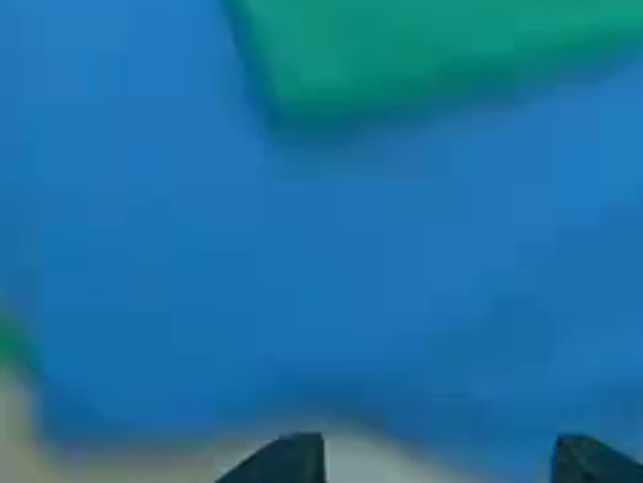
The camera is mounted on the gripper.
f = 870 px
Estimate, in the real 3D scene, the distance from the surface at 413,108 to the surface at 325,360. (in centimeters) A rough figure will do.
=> 8 centimeters.
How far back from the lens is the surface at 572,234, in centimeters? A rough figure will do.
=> 27 centimeters.
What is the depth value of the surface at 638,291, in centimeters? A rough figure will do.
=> 27 centimeters.
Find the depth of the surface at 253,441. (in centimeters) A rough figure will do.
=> 23 centimeters.
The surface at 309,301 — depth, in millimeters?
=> 241 millimeters.
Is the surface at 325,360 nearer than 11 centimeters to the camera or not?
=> No.
